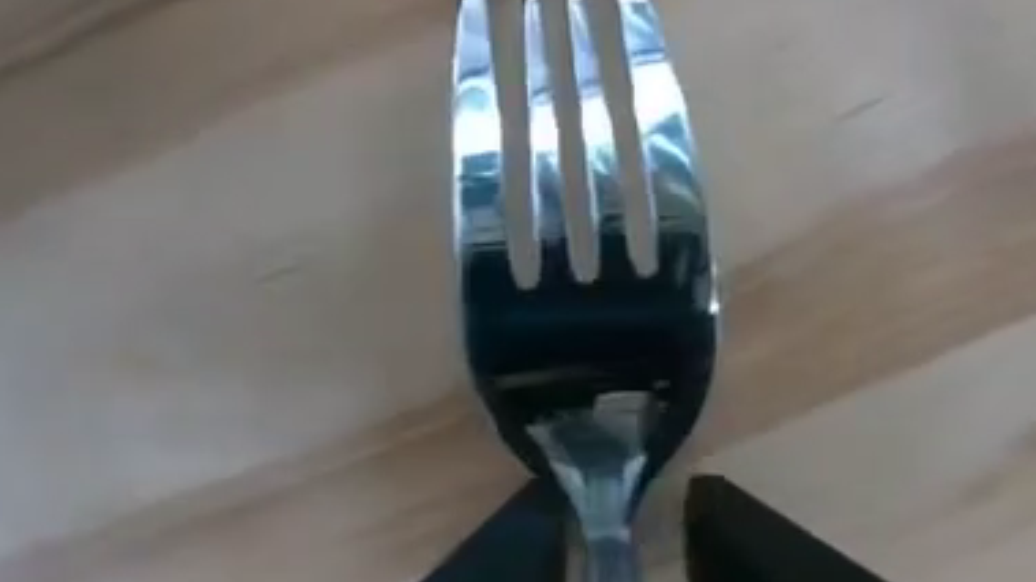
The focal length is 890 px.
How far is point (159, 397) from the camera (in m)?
0.094
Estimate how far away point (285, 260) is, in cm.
9.1
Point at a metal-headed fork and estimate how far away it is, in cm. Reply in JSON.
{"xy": [589, 345], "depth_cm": 8.5}
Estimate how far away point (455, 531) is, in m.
0.101
